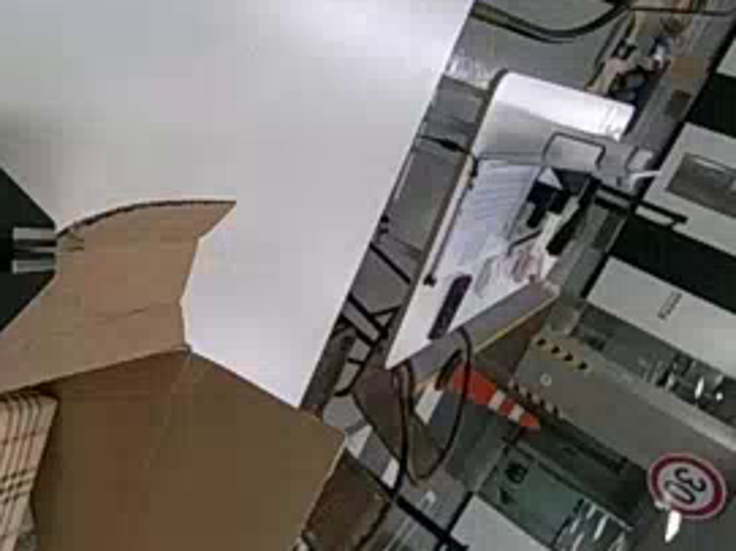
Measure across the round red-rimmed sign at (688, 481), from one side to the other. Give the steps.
Actual span ≈ 44.6 cm
Edges: (688, 454), (688, 517)
Apparent span = 517 − 454 = 63 px
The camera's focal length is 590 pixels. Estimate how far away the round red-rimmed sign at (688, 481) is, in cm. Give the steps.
Depth = focal length × actual span / apparent span = 590 × 44.6 / 63 = 417.7 cm
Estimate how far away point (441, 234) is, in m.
1.04
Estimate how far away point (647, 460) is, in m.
7.02
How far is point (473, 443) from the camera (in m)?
8.05
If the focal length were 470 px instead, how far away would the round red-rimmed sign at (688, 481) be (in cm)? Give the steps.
Depth = focal length × actual span / apparent span = 470 × 44.6 / 63 = 332.7 cm
